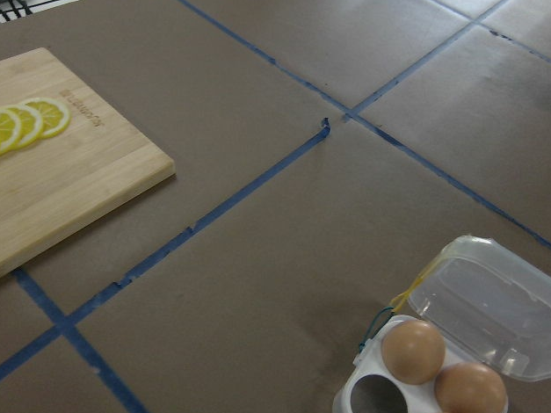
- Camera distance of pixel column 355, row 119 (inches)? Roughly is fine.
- 20 in
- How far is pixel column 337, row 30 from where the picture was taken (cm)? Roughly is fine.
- 64 cm
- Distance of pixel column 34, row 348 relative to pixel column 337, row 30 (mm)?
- 583 mm
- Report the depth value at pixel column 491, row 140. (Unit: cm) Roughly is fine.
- 54 cm
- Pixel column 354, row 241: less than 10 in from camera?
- Nope
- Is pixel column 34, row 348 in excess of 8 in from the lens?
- Yep
